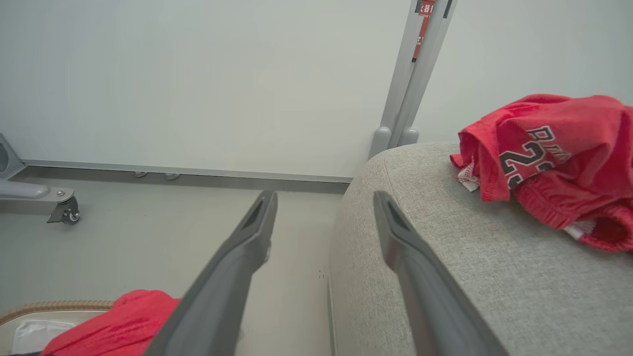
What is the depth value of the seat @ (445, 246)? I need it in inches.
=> about 7.5in
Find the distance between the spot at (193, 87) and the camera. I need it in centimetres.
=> about 51.2cm
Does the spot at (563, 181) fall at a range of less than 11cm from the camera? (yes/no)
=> no
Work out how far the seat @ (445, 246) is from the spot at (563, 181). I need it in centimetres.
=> about 8.8cm
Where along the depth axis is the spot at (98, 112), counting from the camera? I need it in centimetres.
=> about 53.7cm
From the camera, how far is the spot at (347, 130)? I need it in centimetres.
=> about 58.7cm
